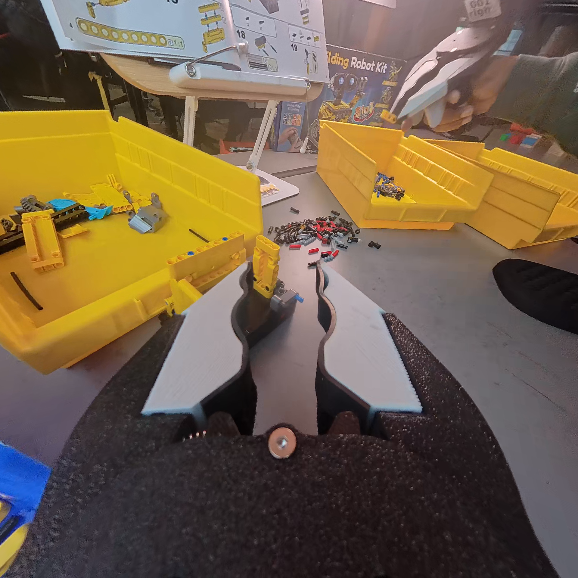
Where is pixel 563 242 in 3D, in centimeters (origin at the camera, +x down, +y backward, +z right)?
(-9.3, -48.4, 54.8)

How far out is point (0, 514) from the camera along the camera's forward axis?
0.119 meters

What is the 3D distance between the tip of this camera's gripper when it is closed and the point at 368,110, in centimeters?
72.5

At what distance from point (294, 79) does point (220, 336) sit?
1.357 ft

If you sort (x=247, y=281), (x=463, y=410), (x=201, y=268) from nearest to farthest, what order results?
1. (x=463, y=410)
2. (x=247, y=281)
3. (x=201, y=268)

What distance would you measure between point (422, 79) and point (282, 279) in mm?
337

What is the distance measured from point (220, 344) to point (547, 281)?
0.445 meters

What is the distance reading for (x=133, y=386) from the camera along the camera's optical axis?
67mm

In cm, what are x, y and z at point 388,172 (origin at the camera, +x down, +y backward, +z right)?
(-29.6, -61.3, 25.1)

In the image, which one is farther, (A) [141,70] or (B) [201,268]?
(A) [141,70]

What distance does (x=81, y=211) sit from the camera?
29.8cm

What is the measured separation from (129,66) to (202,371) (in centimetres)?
32.1

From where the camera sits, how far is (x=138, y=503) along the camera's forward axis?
0.043 m

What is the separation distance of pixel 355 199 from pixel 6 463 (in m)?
0.434

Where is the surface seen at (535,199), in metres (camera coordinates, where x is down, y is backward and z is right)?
(-0.138, -0.371, 0.377)

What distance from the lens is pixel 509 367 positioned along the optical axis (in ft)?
0.785

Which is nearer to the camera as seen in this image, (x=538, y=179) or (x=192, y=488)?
(x=192, y=488)

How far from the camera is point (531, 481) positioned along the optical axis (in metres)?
0.169

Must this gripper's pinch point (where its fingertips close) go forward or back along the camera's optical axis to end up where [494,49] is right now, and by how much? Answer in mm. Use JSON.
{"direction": "forward", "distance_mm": 139}

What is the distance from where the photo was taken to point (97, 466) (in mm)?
52

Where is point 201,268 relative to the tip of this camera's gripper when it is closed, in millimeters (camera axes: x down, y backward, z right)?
(-2, -44, -71)

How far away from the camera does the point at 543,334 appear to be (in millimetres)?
279

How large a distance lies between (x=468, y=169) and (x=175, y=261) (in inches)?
19.54

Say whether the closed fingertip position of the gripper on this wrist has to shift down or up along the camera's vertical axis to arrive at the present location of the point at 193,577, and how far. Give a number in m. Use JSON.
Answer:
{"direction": "down", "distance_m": 0.058}

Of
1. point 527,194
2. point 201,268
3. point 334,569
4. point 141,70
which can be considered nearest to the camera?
point 334,569

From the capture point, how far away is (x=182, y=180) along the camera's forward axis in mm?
300
